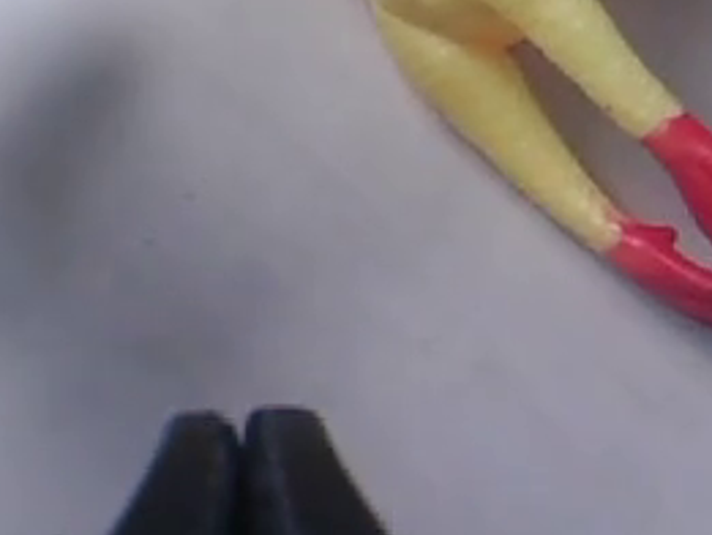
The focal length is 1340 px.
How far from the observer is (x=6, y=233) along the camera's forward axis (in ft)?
1.348

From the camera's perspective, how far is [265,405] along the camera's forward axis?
39.1cm

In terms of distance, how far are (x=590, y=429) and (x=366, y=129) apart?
11.0 centimetres

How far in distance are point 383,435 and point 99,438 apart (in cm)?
8.2

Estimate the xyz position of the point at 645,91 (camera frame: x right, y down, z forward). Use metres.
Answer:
(0.068, -0.042, 0.323)

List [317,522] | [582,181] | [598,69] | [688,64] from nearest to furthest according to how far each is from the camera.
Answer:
[317,522], [598,69], [582,181], [688,64]

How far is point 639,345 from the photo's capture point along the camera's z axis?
391 millimetres

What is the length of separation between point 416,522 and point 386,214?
0.090 metres

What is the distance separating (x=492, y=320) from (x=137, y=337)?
0.104 meters

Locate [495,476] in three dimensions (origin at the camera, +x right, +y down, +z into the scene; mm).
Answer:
(38, 57, 382)

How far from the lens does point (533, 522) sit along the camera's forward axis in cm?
37.8

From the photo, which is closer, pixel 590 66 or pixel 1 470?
pixel 590 66

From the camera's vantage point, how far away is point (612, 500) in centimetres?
37.9

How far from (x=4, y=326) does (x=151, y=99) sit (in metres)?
0.084

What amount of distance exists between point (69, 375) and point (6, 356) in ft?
0.068

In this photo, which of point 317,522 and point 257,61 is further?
point 257,61

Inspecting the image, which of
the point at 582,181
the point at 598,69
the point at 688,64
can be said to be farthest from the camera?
the point at 688,64

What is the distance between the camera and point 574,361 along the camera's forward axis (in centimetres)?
39.0

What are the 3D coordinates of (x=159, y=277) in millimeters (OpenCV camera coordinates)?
(-59, 3, 404)

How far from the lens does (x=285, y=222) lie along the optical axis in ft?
1.336

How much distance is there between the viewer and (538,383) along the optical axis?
1.276ft

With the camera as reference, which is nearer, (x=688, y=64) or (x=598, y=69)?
(x=598, y=69)

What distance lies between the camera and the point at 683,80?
0.414 metres
